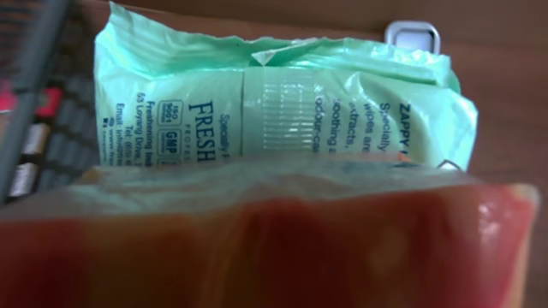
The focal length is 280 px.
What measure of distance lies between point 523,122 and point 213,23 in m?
0.63

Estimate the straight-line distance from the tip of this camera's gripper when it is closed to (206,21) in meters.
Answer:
0.56

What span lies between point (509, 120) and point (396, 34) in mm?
284

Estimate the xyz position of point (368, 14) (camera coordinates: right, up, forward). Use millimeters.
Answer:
(175, 263, 519)

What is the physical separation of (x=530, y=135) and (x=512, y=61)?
15.8cm

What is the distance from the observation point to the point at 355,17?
1.726ft

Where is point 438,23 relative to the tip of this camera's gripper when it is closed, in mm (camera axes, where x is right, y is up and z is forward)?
(309, 281, 423)

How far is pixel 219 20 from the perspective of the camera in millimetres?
554

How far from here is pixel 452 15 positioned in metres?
0.50

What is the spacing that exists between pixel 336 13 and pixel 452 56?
0.25 metres

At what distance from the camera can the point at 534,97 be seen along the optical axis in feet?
1.75

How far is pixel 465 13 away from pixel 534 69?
0.21 m

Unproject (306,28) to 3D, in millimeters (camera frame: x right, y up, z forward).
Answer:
(64, 254, 557)

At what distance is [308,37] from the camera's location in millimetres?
551

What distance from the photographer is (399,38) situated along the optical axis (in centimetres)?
45.6

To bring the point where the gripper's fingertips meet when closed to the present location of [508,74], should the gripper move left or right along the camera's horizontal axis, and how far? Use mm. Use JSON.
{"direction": "right", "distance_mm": 463}

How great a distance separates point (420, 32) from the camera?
0.46 m

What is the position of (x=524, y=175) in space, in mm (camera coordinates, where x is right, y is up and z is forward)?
(447, -38, 494)

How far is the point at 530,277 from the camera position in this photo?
0.45 meters

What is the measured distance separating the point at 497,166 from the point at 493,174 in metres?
0.02

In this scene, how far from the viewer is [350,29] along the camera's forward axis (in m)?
0.56
